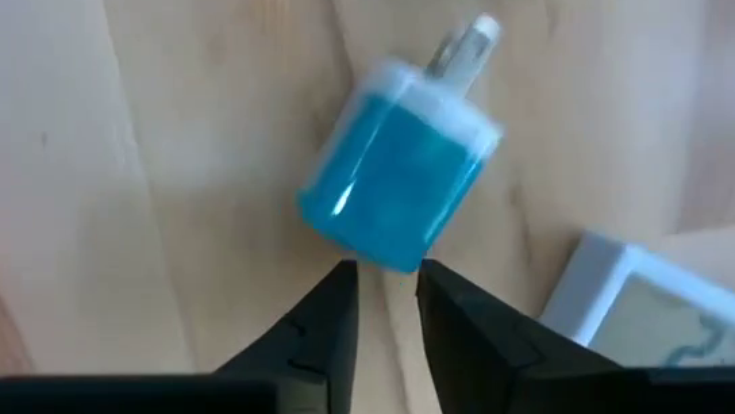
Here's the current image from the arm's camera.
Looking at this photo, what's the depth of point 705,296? 11.5 cm
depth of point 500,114 11.6 cm
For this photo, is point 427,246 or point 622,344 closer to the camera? point 427,246
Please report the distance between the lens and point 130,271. 11.4 cm
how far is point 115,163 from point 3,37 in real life 3.8 cm
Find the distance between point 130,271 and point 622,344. 13.0 cm
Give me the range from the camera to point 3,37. 10.1 cm
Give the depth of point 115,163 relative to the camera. 10.9 cm
